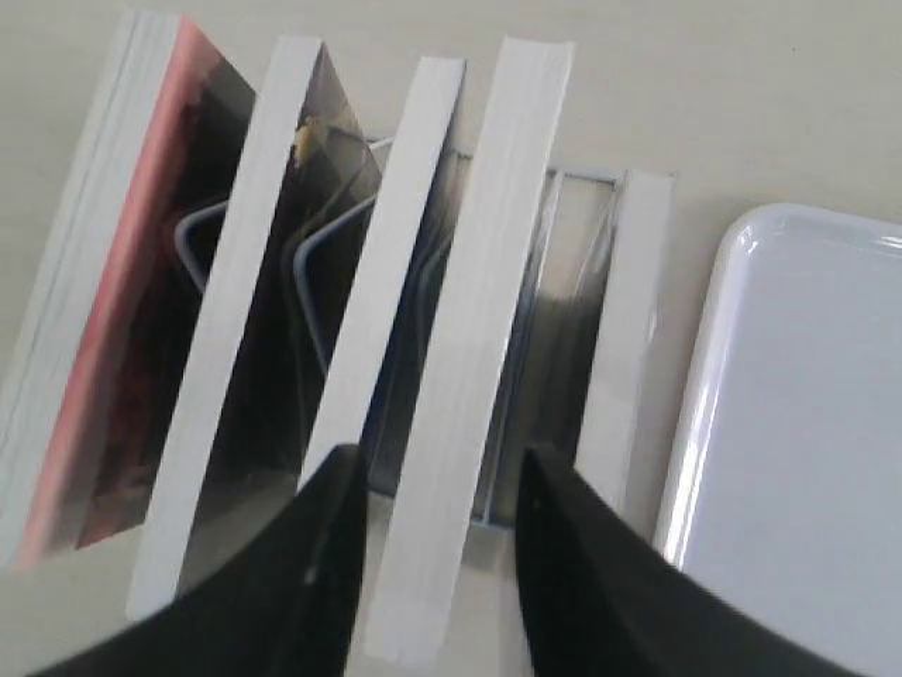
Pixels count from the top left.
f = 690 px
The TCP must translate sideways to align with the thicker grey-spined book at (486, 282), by 1.0 cm right.
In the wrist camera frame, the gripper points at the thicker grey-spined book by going up.
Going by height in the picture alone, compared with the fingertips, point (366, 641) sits lower.
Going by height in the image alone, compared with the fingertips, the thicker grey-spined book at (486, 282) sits higher.
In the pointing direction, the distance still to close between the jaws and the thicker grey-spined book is 5.4 cm.
